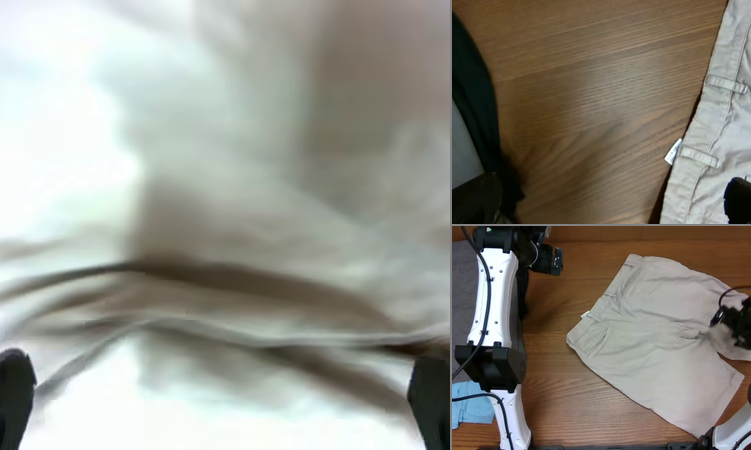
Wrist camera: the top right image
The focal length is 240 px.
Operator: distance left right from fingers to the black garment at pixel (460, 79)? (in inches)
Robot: left by 6.9 in
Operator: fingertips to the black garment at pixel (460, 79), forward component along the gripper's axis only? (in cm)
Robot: 18.1 cm
